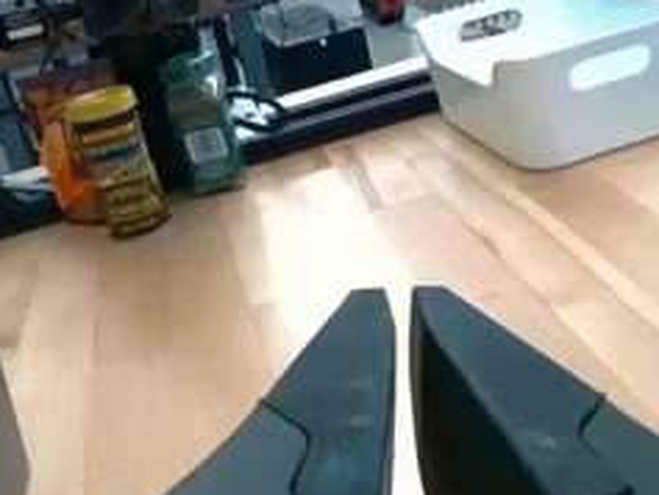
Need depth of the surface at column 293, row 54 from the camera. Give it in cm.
268.5 cm, roughly.

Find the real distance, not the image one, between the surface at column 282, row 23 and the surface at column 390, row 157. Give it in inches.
It comes to 94.0 in.

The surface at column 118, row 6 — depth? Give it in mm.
Approximately 528 mm.

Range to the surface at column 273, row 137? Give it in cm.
The camera is 75.8 cm from the surface at column 273, row 137.

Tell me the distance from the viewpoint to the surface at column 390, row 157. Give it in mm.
Somewhere near 692 mm.

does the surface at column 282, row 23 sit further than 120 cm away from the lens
Yes

